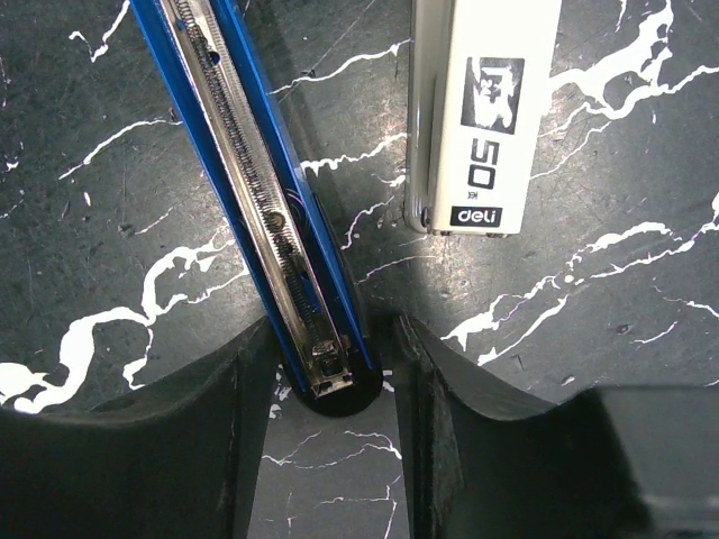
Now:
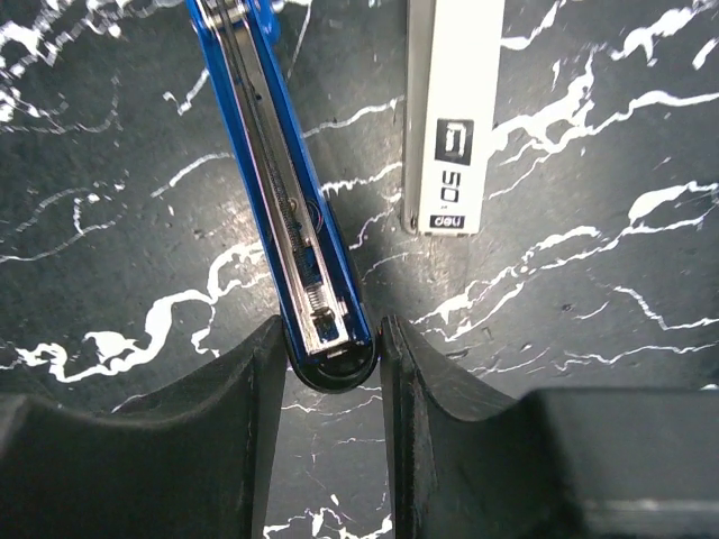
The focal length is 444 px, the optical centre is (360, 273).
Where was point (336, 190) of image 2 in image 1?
[315, 170]
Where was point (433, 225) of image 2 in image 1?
[455, 221]
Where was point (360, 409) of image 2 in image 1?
[348, 461]
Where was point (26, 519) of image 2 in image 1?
on the gripper
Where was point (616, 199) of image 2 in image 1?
[695, 184]
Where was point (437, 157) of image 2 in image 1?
[465, 121]
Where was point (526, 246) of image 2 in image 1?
[572, 248]
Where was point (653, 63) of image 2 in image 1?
out of view
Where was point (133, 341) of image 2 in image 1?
[43, 376]
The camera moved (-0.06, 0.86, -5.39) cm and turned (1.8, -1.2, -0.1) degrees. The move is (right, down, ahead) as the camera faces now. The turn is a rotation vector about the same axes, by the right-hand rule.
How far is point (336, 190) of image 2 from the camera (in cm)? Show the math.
In image 1: (315, 170)
Lens distortion: small
Corrected for the turn = (315, 170) rotated by (-1.8, 1.2, 0.1) degrees = (325, 185)
Disparity in x = 325 − 336 = -11 px
Pixels from centre = 325 − 360 = -35 px
Depth = (focal length × move right − pixels from centre × move ahead) / disparity = (444 × (-0.06) − (-35) × (-5.39)) / (-11) = (-26.64 − 188.65) / (-11) = -215.29 / (-11) = 19.6 cm
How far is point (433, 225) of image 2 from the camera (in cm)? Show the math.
In image 1: (455, 221)
Lens distortion: small
Corrected for the turn = (455, 221) rotated by (-1.8, 1.2, 0.1) degrees = (465, 235)
Disparity in x = 465 − 433 = 32 px
Pixels from centre = 465 − 360 = 105 px
Depth = (focal length × move right − pixels from centre × move ahead) / disparity = (444 × (-0.06) − 105 × (-5.39)) / 32 = (-26.64 − (-565.95)) / 32 = 539.31 / 32 = 16.9 cm
